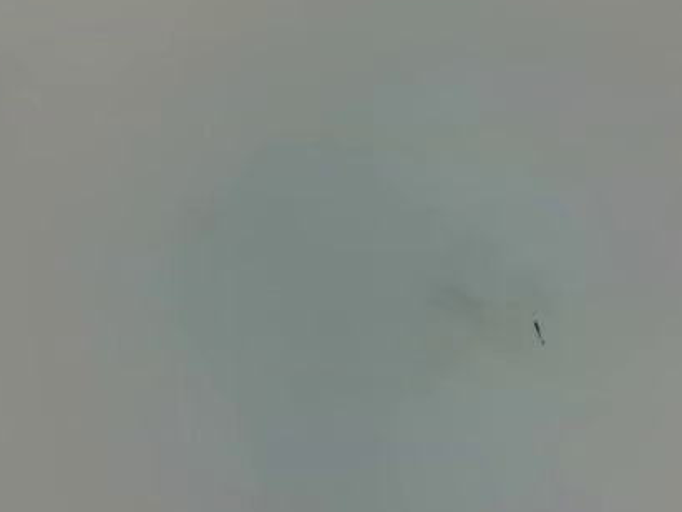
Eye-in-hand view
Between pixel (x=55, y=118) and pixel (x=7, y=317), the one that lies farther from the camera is pixel (x=55, y=118).
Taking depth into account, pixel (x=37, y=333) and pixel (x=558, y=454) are 22.4 centimeters apart.
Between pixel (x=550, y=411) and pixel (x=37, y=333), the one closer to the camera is pixel (x=550, y=411).
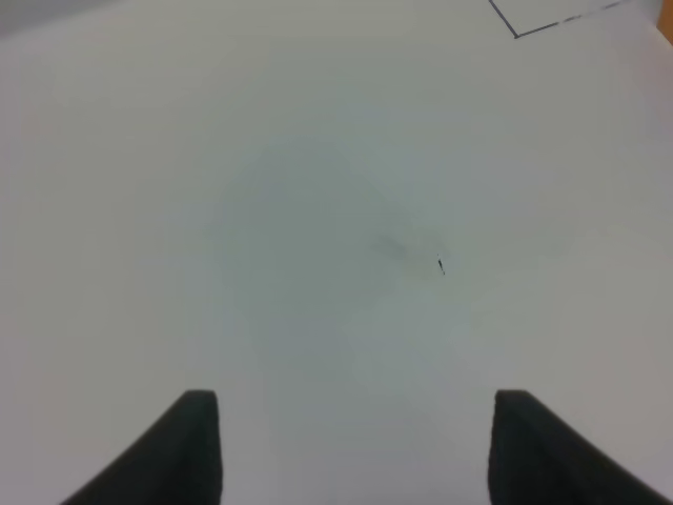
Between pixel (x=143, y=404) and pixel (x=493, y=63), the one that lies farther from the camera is pixel (x=493, y=63).
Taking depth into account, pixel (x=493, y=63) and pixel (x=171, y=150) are 25.0 centimeters apart.
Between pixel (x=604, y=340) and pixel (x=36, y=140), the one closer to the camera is pixel (x=604, y=340).
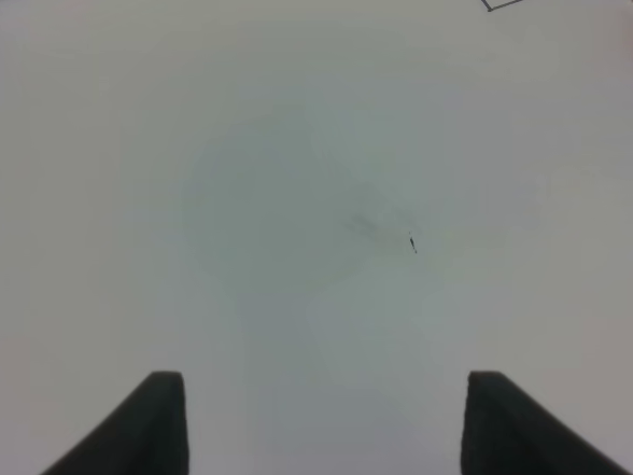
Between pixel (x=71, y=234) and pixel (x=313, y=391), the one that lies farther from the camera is pixel (x=71, y=234).
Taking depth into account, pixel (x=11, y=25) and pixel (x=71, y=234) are 24.0 centimeters apart.
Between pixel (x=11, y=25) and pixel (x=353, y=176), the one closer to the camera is pixel (x=353, y=176).
